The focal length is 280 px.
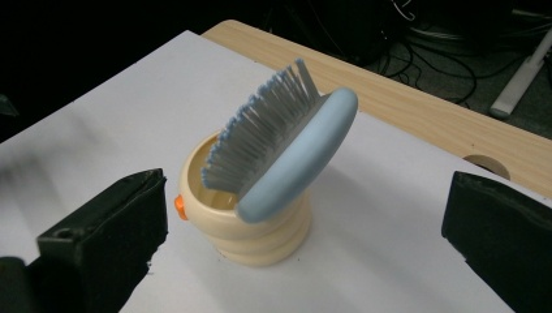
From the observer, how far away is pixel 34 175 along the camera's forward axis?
15.22 inches

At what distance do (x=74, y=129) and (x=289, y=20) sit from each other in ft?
4.045

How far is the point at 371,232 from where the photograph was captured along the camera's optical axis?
26.7 centimetres

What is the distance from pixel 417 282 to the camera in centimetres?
23.6

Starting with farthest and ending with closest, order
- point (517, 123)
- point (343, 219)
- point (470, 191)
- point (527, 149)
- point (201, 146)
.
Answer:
point (517, 123), point (527, 149), point (343, 219), point (201, 146), point (470, 191)

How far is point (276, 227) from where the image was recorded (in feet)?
0.682

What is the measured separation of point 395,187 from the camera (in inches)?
11.46

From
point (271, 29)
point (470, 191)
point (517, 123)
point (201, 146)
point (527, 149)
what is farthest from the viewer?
point (271, 29)

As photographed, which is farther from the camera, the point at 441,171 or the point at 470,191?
the point at 441,171

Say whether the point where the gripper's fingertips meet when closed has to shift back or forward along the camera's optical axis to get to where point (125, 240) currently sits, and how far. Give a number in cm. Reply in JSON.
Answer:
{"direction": "back", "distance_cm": 4.6}

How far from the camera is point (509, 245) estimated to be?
6.7 centimetres

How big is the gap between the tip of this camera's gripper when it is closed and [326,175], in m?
0.207

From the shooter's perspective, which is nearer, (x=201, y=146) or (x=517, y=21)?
(x=201, y=146)

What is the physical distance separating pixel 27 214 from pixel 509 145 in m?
0.582

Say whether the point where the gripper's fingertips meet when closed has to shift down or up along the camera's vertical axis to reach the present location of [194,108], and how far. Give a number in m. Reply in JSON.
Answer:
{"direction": "up", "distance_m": 0.080}

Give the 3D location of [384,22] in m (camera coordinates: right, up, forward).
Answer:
(0.530, 0.650, 1.356)

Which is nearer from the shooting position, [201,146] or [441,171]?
[201,146]

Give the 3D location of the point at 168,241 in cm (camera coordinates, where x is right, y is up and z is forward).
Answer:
(-11.1, -8.8, 29.5)

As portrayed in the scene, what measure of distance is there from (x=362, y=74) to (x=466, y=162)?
0.203 m

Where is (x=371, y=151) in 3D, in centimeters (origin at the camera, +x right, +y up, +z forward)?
(11.0, 0.6, 32.2)

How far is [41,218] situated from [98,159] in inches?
3.70

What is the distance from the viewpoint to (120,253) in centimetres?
6.5

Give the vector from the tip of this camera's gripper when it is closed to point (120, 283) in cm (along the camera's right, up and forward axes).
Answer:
(-4.5, -2.1, -4.7)

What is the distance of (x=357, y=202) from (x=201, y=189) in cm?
15.7

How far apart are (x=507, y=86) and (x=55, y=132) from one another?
153.6cm

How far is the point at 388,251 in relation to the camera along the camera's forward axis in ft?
0.837

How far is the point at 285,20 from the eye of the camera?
140.5 cm
